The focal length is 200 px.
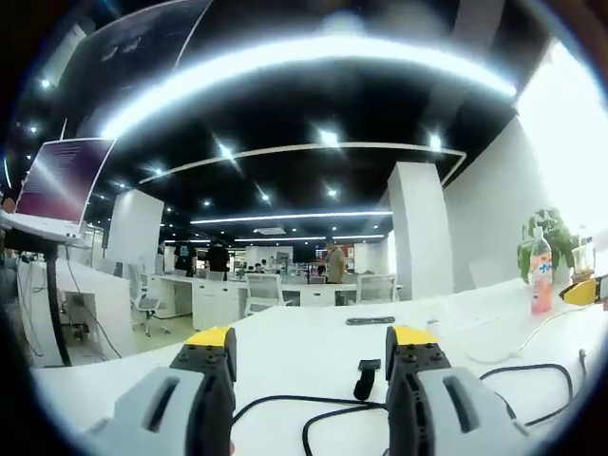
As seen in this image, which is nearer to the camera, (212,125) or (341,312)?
(341,312)

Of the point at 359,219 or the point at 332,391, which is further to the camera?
the point at 359,219

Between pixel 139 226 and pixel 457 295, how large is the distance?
469.8 centimetres

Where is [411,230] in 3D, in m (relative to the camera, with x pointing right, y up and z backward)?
(1.377, 0.015, -2.478)

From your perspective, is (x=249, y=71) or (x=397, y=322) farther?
(x=249, y=71)

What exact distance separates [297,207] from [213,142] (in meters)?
2.586

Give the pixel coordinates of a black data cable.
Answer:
(334, 413)

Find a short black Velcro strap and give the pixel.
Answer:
[367, 378]

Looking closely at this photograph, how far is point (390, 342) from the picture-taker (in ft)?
0.303

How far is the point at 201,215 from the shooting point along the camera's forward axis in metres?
4.898

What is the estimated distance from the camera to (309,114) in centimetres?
229.5

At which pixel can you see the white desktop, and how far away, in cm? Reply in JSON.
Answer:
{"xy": [304, 348], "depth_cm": 35.8}

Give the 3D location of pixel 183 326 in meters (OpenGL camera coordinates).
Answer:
(-1.789, -1.344, -2.208)

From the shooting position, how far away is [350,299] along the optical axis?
83.85 inches

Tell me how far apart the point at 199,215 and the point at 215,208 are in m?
0.647

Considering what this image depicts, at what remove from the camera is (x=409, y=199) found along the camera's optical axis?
102.51 inches

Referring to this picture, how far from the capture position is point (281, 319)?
63.5 cm

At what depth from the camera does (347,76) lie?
1695 mm

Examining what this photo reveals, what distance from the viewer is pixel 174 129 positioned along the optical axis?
86.17 inches

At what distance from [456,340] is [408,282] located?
241.9 centimetres
